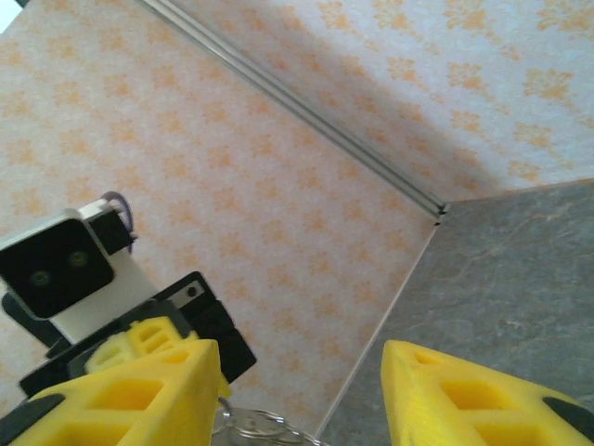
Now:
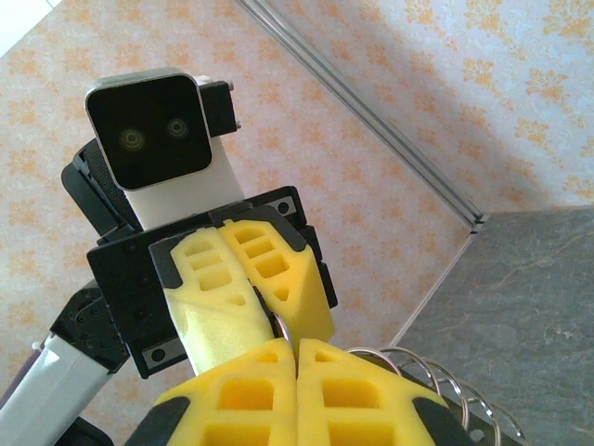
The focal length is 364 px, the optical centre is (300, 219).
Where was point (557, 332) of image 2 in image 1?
[507, 322]
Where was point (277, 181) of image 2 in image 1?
[233, 200]
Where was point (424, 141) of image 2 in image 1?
[375, 140]
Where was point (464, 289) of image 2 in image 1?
[428, 284]
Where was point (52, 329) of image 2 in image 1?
moved
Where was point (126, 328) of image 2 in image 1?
moved
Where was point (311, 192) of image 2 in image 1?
[269, 205]
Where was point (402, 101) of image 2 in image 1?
[344, 104]
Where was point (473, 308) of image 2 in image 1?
[436, 303]
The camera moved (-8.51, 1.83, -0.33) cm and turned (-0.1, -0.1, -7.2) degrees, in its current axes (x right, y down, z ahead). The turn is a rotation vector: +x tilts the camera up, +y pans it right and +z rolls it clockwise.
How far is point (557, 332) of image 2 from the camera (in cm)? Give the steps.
Same point in image 1: (507, 322)
Lens distortion: small
With the camera's turn undone = (507, 322) rotated by (0.1, 0.1, 7.2) degrees = (493, 347)
Parallax in x = 493 - 557 = -64 px
Pixels from centre = 493 - 300 = 193 px
Depth = (focal length * move right - pixels from centre * move ahead) / parallax = (364 * (-8.51) - 193 * (-0.33)) / (-64) = (-3097.64 - (-63.69)) / (-64) = -3033.95 / (-64) = 47.4 cm
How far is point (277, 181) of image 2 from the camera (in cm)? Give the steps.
Same point in image 1: (233, 200)
Lens distortion: small
With the camera's turn undone = (233, 200) rotated by (0.1, 0.1, 7.2) degrees = (237, 191)
Parallax in x = 237 - 277 = -40 px
Pixels from centre = 237 - 300 = -63 px
Depth = (focal length * move right - pixels from centre * move ahead) / parallax = (364 * (-8.51) - (-63) * (-0.33)) / (-40) = (-3097.64 - 20.79) / (-40) = -3118.43 / (-40) = 78.0 cm
